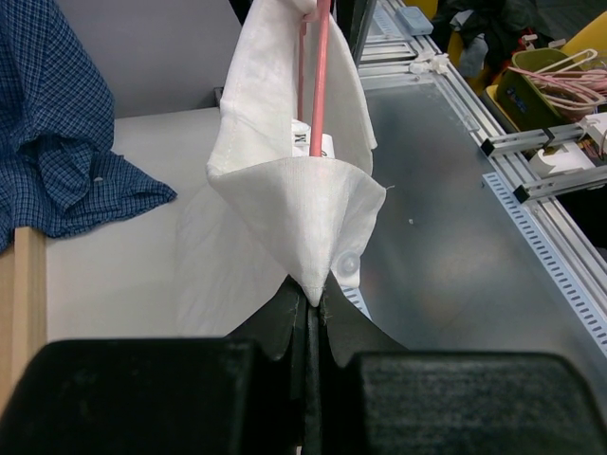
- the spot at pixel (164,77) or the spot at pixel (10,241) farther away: the spot at pixel (164,77)
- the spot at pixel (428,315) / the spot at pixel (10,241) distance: 25 in
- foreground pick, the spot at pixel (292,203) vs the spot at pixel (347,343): the spot at pixel (347,343)
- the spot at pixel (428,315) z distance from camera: 22 in
